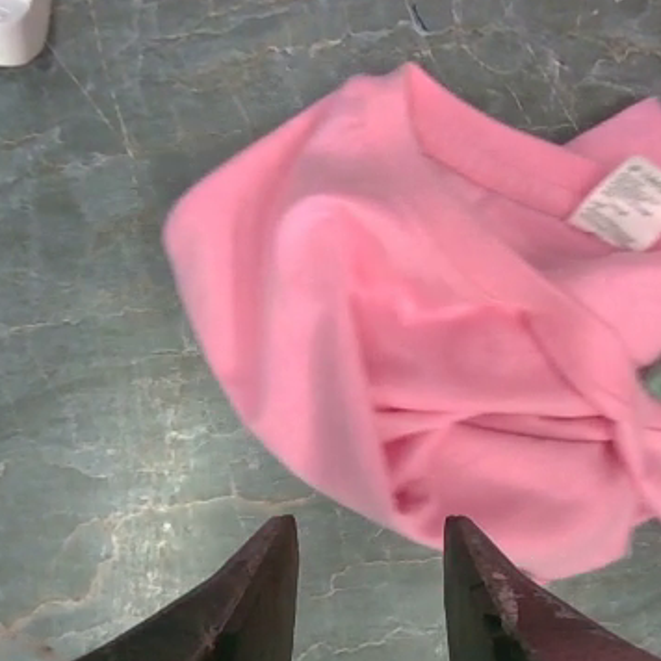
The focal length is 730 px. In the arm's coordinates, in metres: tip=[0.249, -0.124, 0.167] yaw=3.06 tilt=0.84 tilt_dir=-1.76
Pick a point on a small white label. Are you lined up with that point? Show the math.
Small white label: pixel (641, 199)
Spot straight below the gripper: (333, 480)
Error right in the image ≈ 0.118 m
Error up in the image ≈ 0.104 m
Image right, in the arm's axes = (cos(yaw), sin(yaw)) = (cos(3.06), sin(3.06)) = (-0.997, 0.082)
Image up, in the arm's axes = (-sin(yaw), cos(yaw)) = (-0.082, -0.997)
Move = error right * image right + error up * image up = 0.118 * (-0.997, 0.082) + 0.104 * (-0.082, -0.997) = (-0.126, -0.094) m
New position = tip + move = (0.249, -0.124) + (-0.126, -0.094) = (0.123, -0.218) m
Length of the move = sqrt((-0.126)^2 + (-0.094)^2) = 0.157 m
Lined up (within 0.02 m)? 0.157 >= 0.02, so no
